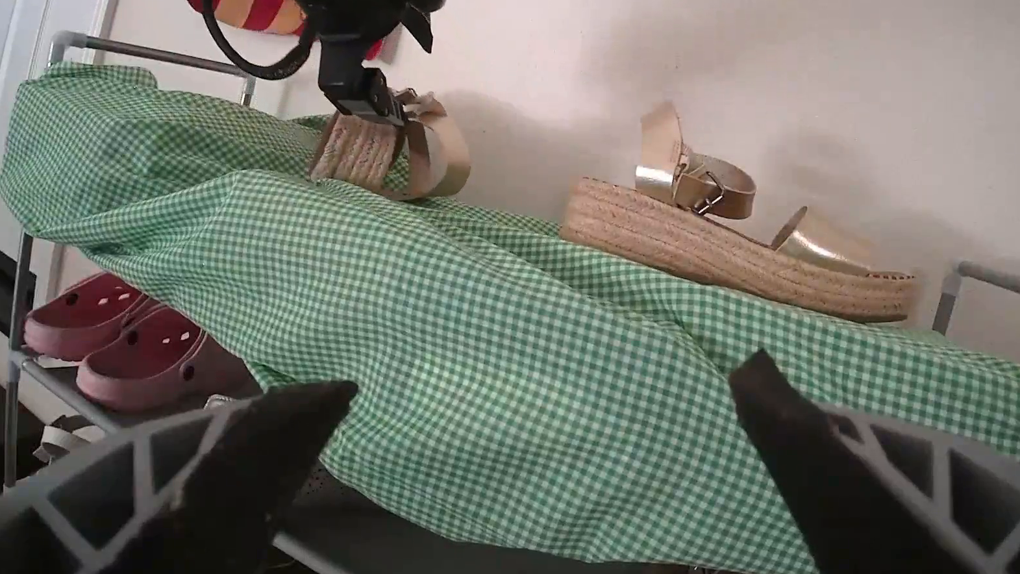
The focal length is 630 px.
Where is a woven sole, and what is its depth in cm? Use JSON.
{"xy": [608, 217], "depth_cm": 43.2}
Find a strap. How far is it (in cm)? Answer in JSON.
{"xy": [695, 194], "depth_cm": 42.7}
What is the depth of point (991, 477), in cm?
6.8
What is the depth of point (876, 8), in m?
0.601
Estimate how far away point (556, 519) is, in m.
0.326
